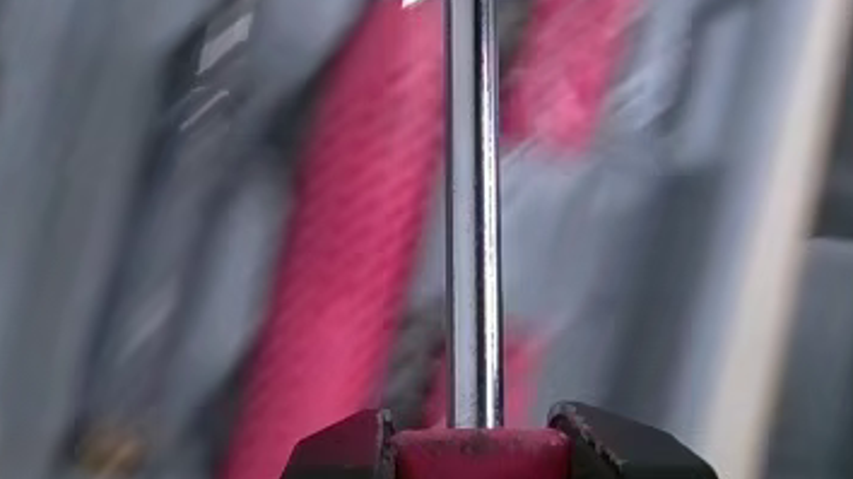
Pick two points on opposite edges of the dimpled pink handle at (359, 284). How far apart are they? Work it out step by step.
Physical span ≈ 2.3 cm
Opposite edges: (279, 264), (405, 296)
Span in pixels = sqrt((405 - 279)^2 + (296 - 264)^2) = 130 px
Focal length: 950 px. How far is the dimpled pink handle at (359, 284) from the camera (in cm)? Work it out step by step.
Depth = focal length * physical span / span in pixels = 950 * 2.3 / 130 = 16.8 cm
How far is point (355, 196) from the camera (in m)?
0.16
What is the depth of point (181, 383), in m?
0.16
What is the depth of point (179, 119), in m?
0.16
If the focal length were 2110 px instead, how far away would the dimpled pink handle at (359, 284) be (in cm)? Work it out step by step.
Depth = focal length * physical span / span in pixels = 2110 * 2.3 / 130 = 37.3 cm
